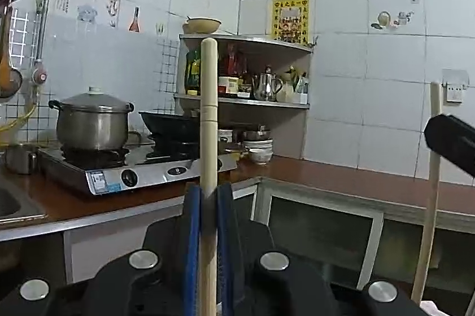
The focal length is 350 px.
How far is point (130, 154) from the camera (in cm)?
121.9
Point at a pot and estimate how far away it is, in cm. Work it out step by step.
Location: (92, 121)
Endpoints: (57, 119), (127, 119)
Size in the image = 127 − 57 = 70 px
Actual size ≈ 22.8 cm
Depth = focal length × actual size / size in the image = 350 × 22.8 / 70 = 114.0 cm
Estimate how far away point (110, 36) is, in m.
1.512
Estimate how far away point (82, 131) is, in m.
1.034
